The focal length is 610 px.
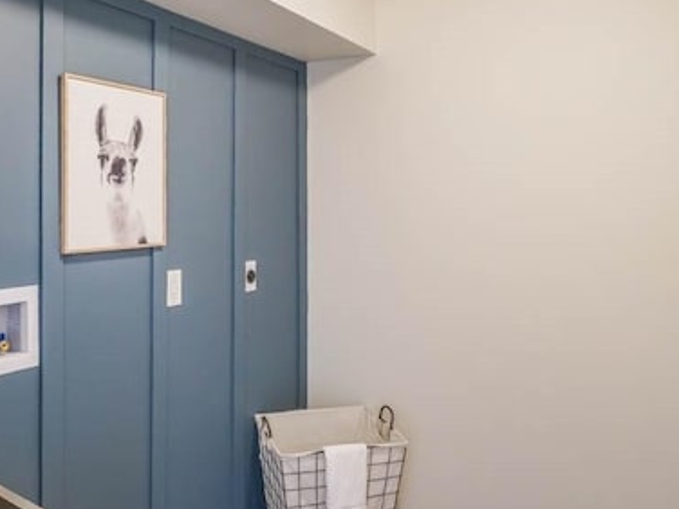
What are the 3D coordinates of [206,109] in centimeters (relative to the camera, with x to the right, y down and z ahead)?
(-49, -53, 223)

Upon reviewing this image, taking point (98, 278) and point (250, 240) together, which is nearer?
point (98, 278)

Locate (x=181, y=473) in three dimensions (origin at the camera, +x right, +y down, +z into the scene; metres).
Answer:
(-0.57, 0.79, 2.11)

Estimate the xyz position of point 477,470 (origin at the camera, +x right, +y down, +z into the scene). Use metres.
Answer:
(0.55, 0.87, 2.52)

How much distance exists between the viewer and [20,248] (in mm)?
1558

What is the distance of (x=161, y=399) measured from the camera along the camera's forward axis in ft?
6.59

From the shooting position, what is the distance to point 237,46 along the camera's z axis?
2359 mm

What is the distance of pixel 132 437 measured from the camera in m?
1.90

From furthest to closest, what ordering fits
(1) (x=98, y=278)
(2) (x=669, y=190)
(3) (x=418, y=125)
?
(3) (x=418, y=125)
(2) (x=669, y=190)
(1) (x=98, y=278)

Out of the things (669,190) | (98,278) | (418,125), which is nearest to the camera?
(98,278)

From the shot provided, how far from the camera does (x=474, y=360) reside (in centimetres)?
252

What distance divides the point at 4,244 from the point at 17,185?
17 cm

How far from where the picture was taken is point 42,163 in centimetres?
161

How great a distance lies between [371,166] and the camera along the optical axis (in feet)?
8.83

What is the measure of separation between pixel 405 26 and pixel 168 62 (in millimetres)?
1048

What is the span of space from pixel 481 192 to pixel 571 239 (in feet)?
1.21

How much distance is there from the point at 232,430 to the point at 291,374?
46cm

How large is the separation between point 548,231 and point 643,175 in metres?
0.34

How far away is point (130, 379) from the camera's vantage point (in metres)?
1.89

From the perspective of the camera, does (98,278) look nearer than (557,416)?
Yes

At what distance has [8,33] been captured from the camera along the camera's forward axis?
152 centimetres

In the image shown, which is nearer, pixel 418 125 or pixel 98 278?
pixel 98 278

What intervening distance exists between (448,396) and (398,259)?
23.7 inches
